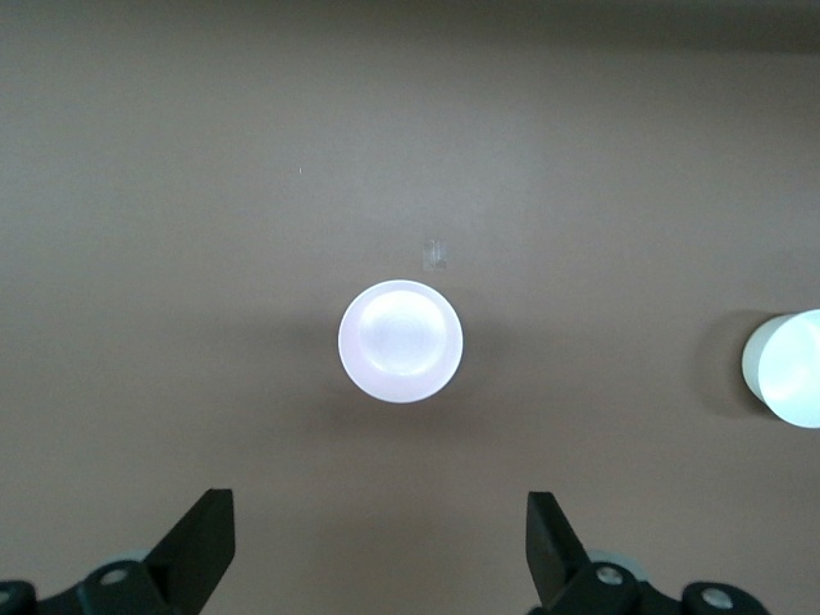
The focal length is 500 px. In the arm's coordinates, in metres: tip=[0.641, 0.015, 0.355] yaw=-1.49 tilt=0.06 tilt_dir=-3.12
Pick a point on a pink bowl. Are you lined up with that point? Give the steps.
Pink bowl: pixel (399, 342)
Going straight down, the gripper lands at: (405, 322)
Error right in the image ≈ -0.007 m
Error up in the image ≈ -0.022 m
Image right, in the arm's axes = (cos(yaw), sin(yaw)) = (cos(-1.49), sin(-1.49)) = (0.081, -0.997)
Image up, in the arm's axes = (-sin(yaw), cos(yaw)) = (0.997, 0.081)
Move = error right * image right + error up * image up = -0.007 * (0.081, -0.997) + (-0.022) * (0.997, 0.081) = (-0.023, 0.005) m
Target = tip + move = (0.641, 0.015) + (-0.023, 0.005) = (0.618, 0.020) m
Distance to move = sqrt((-0.023)^2 + 0.005^2) = 0.024 m
Lined up (within 0.02 m)? 0.024 >= 0.02, so no
